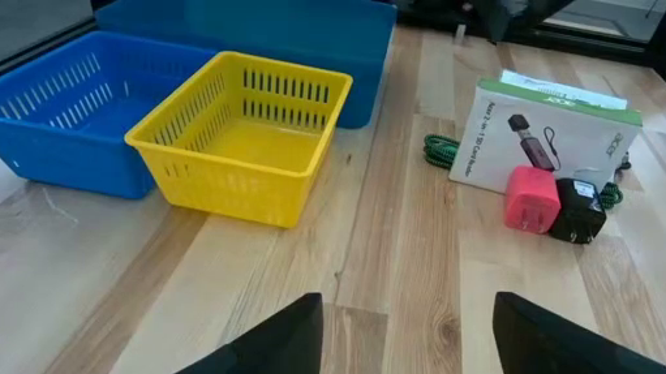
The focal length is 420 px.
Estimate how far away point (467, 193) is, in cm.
34.9
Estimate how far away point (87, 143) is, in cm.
24.7
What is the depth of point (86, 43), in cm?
34.0
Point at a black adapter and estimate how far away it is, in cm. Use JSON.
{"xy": [581, 216], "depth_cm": 29.6}
